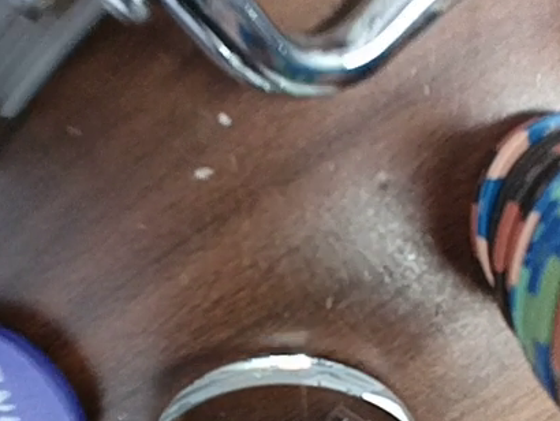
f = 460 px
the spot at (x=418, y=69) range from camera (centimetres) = 7.4
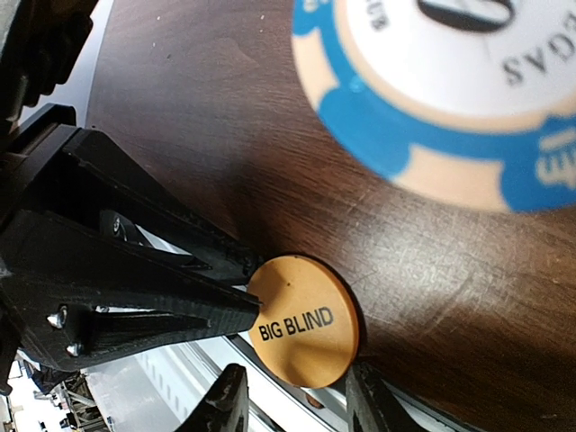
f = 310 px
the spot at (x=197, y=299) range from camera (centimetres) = 8.0
